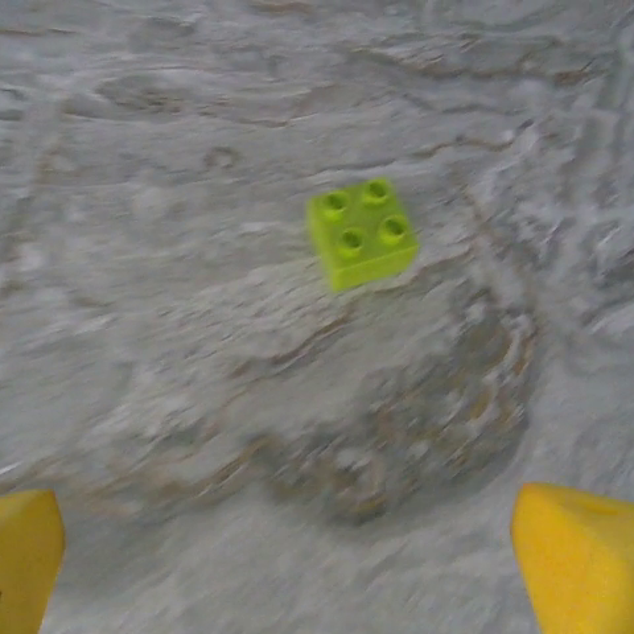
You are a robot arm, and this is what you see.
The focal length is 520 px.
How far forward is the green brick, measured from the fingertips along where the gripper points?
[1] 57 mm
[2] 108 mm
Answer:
2
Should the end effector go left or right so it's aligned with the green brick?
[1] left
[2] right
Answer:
2
